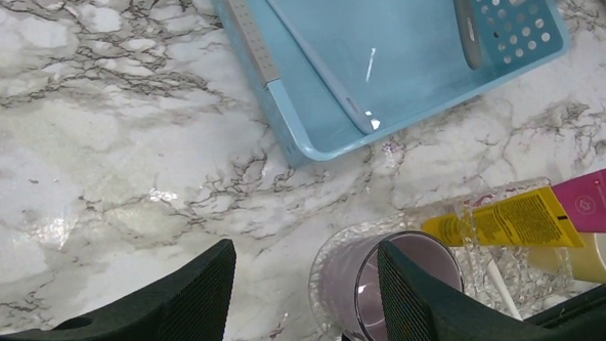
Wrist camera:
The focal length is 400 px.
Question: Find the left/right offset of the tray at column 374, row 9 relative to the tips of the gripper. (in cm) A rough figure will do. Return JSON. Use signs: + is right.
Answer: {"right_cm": 6}

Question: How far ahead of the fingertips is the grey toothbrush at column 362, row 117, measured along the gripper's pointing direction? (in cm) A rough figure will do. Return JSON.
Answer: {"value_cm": 22}

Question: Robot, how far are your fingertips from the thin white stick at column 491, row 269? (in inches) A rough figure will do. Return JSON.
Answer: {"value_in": 9}

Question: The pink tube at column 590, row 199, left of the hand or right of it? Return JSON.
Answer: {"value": "right"}

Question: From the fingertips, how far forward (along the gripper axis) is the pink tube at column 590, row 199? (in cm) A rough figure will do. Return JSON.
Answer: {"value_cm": 10}

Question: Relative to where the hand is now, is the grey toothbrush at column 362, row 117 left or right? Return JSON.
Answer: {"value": "right"}

